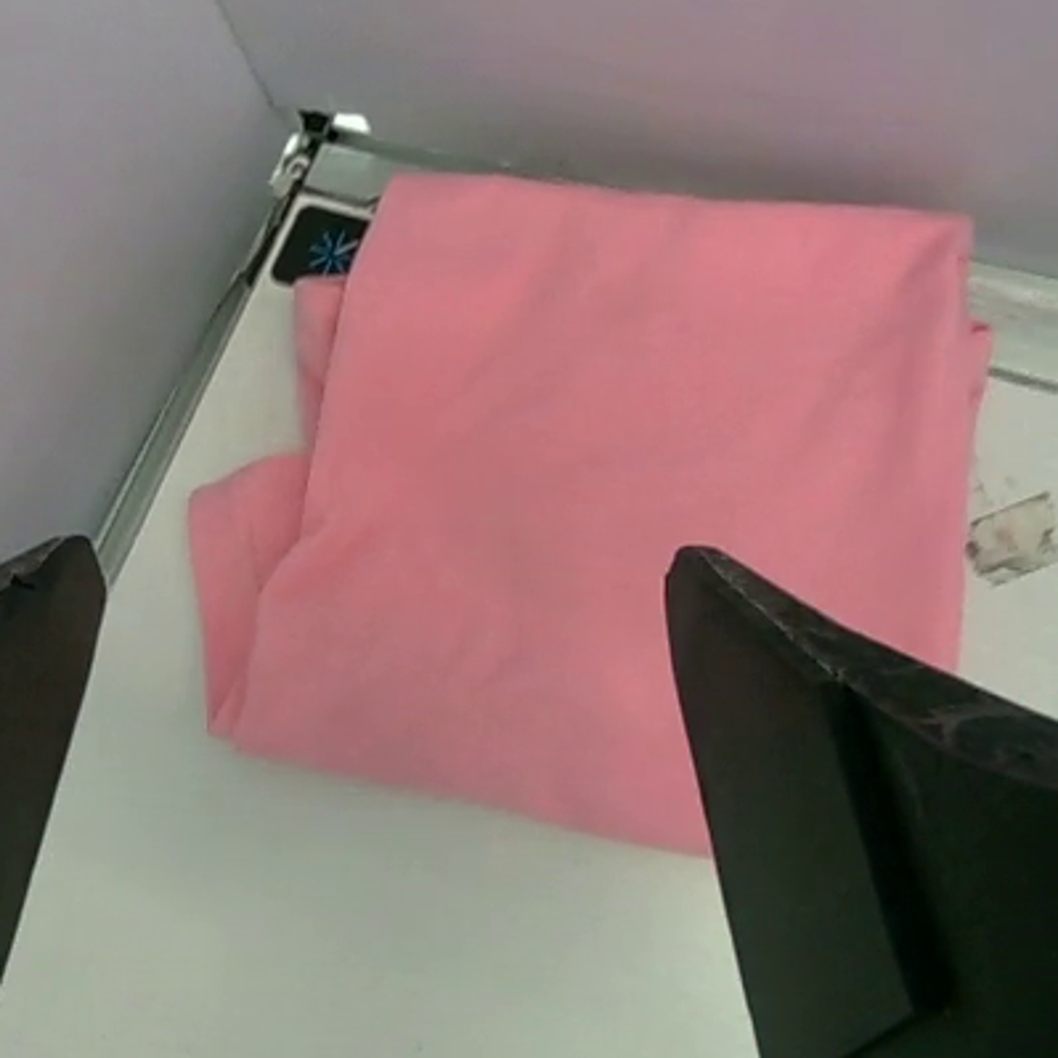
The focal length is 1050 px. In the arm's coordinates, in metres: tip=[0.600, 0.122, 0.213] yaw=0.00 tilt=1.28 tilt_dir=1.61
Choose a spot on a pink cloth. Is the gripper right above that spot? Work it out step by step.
Pink cloth: pixel (568, 385)
Spot straight below the gripper: (488, 728)
Offset right in the image ~ 0.029 m
Offset up in the image ~ 0.105 m
Image right, in the arm's axes = (cos(yaw), sin(yaw)) = (cos(0.00), sin(0.00)) = (1.000, 0.000)
Image up, in the arm's axes = (-sin(yaw), cos(yaw)) = (0.000, 1.000)
Move = offset right * image right + offset up * image up = 0.029 * (1.000, 0.000) + 0.105 * (0.000, 1.000) = (0.029, 0.105) m
Goal = tip + move = (0.600, 0.122) + (0.029, 0.105) = (0.629, 0.227) m
Distance to move = sqrt(0.029**2 + 0.105**2) = 0.109 m
Lined up (within 0.02 m)? 0.109 >= 0.02, so no
